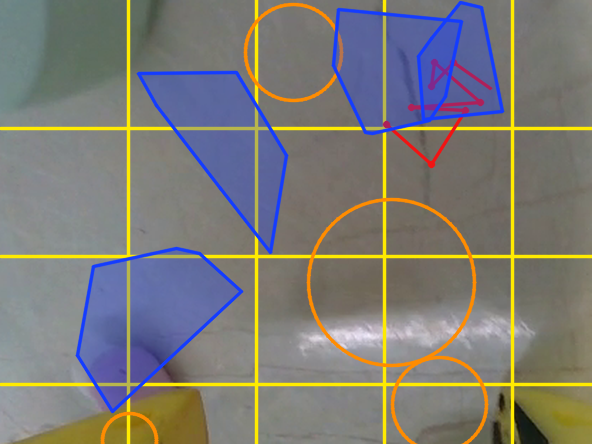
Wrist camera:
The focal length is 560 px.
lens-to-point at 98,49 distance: 0.082 meters
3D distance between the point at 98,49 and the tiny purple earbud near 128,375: 0.067 meters
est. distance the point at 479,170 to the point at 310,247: 0.032 meters
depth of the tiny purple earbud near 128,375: 0.118 meters
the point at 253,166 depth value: 0.095 meters
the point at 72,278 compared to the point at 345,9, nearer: the point at 345,9
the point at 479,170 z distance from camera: 0.077 meters
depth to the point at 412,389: 0.097 meters
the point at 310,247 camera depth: 0.096 meters
